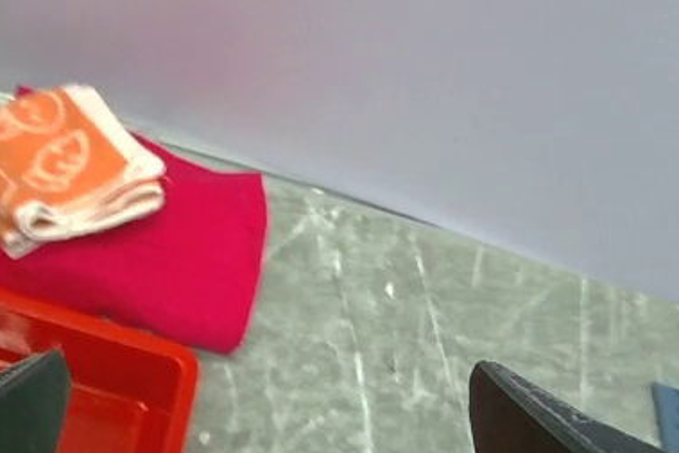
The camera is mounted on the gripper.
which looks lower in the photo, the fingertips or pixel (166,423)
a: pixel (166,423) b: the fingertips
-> a: pixel (166,423)
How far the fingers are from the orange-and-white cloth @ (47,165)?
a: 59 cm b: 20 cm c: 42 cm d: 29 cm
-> c: 42 cm
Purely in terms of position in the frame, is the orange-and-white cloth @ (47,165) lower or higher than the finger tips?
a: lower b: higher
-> b: higher
